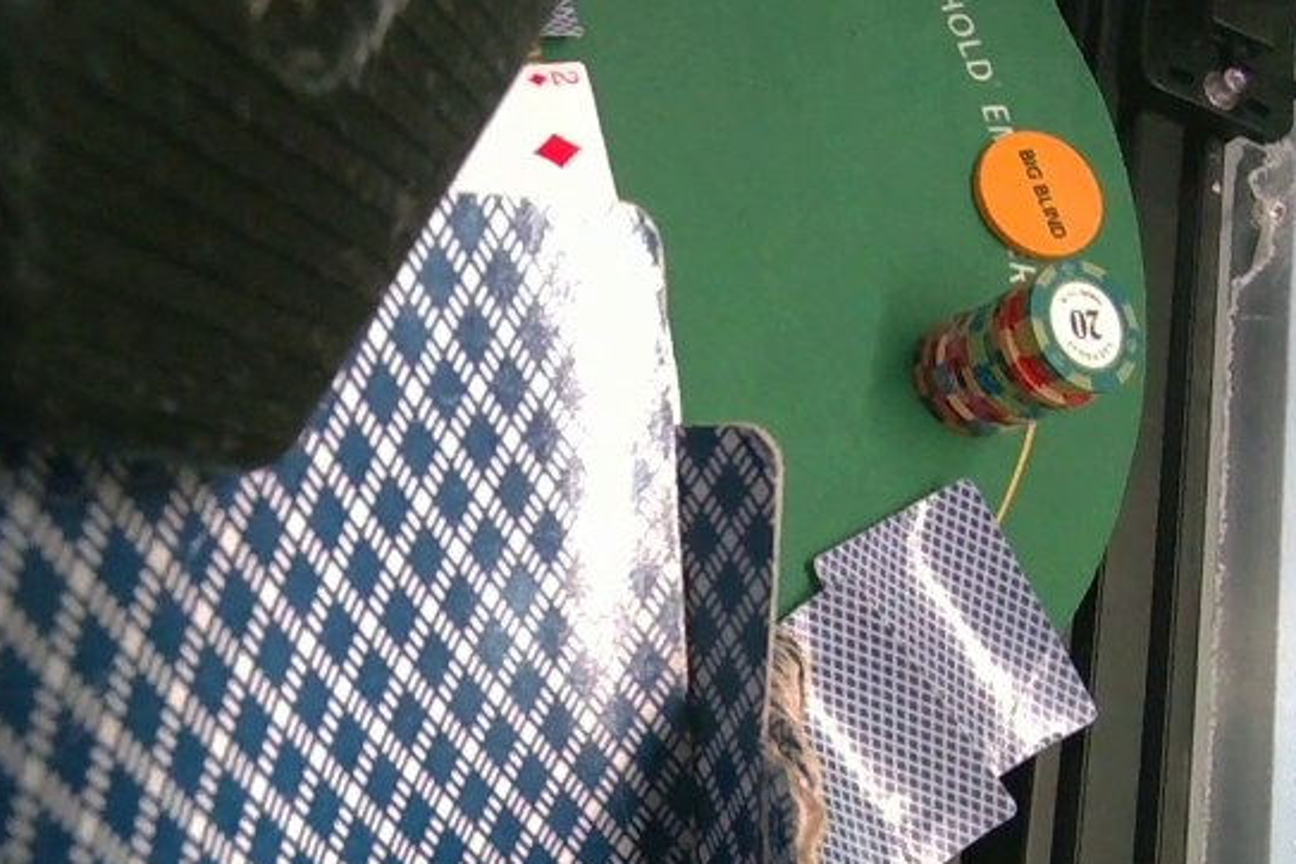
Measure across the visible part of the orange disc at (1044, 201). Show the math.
Physical size ~ 4.9 cm
Edges: (989, 146), (1087, 244)
Apparent size = sqrt((1087 - 989)**2 + (244 - 146)**2) = 139 px
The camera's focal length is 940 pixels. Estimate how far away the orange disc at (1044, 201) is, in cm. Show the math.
Distance from the camera = focal length * physical size / apparent size = 940 * 4.9 / 139 = 33.1 cm
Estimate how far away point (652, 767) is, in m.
0.063
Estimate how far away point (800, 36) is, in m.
0.321
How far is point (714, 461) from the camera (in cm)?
6.0
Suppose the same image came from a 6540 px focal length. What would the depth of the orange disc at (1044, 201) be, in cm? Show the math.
Distance from the camera = focal length * physical size / apparent size = 6540 * 4.9 / 139 = 230.5 cm
